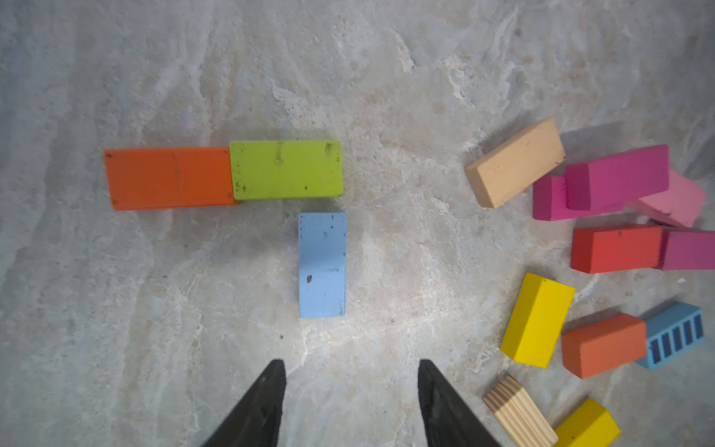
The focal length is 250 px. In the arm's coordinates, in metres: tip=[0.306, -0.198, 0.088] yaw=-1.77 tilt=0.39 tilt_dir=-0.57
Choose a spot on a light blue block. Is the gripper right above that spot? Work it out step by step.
Light blue block: at (323, 265)
Where the gripper would land: (338, 304)
Gap right in the picture: about -0.009 m
Gap up in the picture: about 0.024 m
Picture right, in the arm's axes = (cos(yaw), sin(yaw)) = (cos(-1.77), sin(-1.77)) = (-0.198, -0.980)
Picture up, in the arm's axes = (-sin(yaw), cos(yaw)) = (0.980, -0.198)
Move = gap right * picture right + gap up * picture up = -0.009 * (-0.198, -0.980) + 0.024 * (0.980, -0.198) = (0.025, 0.004) m
New position = tip + move = (0.306, -0.198) + (0.025, 0.004) = (0.331, -0.194) m
Distance to move = sqrt(0.025^2 + 0.004^2) = 0.025 m
Lined up (within 0.02 m)? 0.025 >= 0.02, so no
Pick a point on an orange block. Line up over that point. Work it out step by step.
Orange block: at (168, 177)
Where the gripper would land: (338, 304)
Gap right in the picture: about -0.089 m
Gap up in the picture: about 0.072 m
Picture right, in the arm's axes = (cos(yaw), sin(yaw)) = (cos(-1.77), sin(-1.77)) = (-0.198, -0.980)
Picture up, in the arm's axes = (-sin(yaw), cos(yaw)) = (0.980, -0.198)
Move = gap right * picture right + gap up * picture up = -0.089 * (-0.198, -0.980) + 0.072 * (0.980, -0.198) = (0.088, 0.073) m
New position = tip + move = (0.306, -0.198) + (0.088, 0.073) = (0.394, -0.125) m
Distance to move = sqrt(0.088^2 + 0.073^2) = 0.114 m
Lined up to begin with (within 0.02 m)? 0.114 >= 0.02, so no
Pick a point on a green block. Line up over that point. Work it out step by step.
Green block: at (285, 170)
Where the gripper would land: (338, 304)
Gap right in the picture: about -0.029 m
Gap up in the picture: about 0.076 m
Picture right, in the arm's axes = (cos(yaw), sin(yaw)) = (cos(-1.77), sin(-1.77)) = (-0.198, -0.980)
Picture up, in the arm's axes = (-sin(yaw), cos(yaw)) = (0.980, -0.198)
Move = gap right * picture right + gap up * picture up = -0.029 * (-0.198, -0.980) + 0.076 * (0.980, -0.198) = (0.080, 0.013) m
New position = tip + move = (0.306, -0.198) + (0.080, 0.013) = (0.386, -0.185) m
Distance to move = sqrt(0.080^2 + 0.013^2) = 0.081 m
Lined up to begin with (within 0.02 m)? 0.081 >= 0.02, so no
